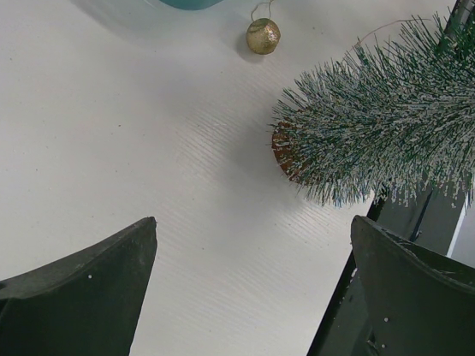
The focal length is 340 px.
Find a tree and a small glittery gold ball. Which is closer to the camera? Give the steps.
Tree: pixel (424, 109), depth: about 20.0 cm
Small glittery gold ball: pixel (263, 32), depth: about 35.4 cm
Comparison: 20.0 < 35.4
Answer: tree
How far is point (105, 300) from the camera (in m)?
0.10
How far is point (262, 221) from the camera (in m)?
0.35
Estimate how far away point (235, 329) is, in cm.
32.6
